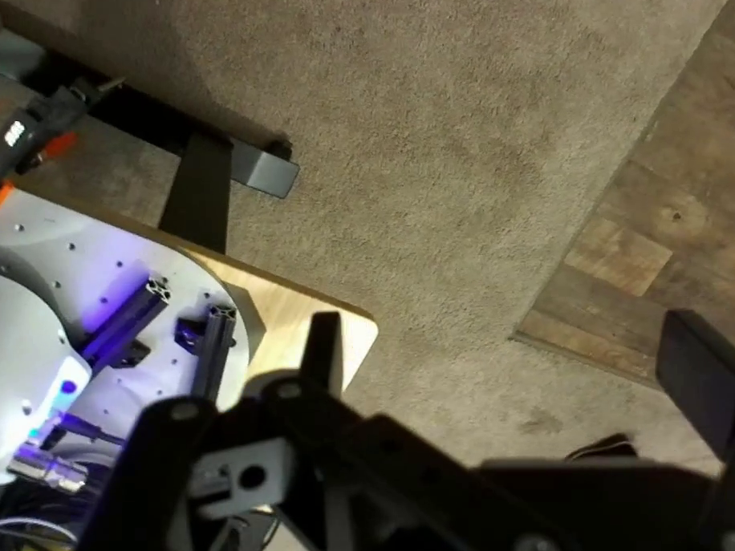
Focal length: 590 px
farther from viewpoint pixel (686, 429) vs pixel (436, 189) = Pixel (686, 429)
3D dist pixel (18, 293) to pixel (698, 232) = 1.7 metres
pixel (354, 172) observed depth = 1.4 metres
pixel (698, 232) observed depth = 1.6 metres
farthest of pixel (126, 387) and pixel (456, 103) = Pixel (456, 103)
